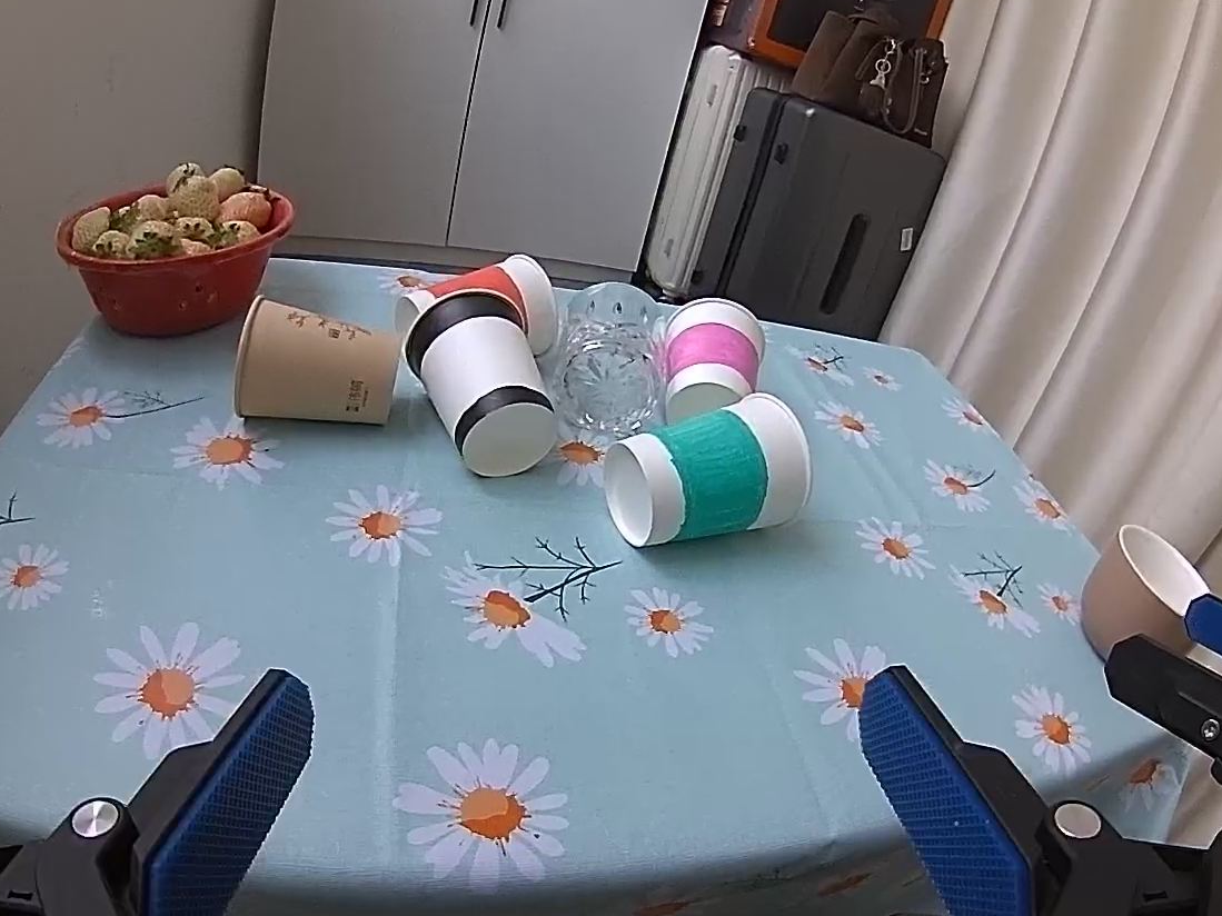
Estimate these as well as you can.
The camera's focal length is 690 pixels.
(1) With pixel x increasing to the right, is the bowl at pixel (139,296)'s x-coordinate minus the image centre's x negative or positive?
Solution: Negative.
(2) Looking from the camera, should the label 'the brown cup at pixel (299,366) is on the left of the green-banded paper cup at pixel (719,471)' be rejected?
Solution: No.
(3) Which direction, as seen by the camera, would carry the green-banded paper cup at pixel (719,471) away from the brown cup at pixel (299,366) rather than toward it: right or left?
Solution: Right.
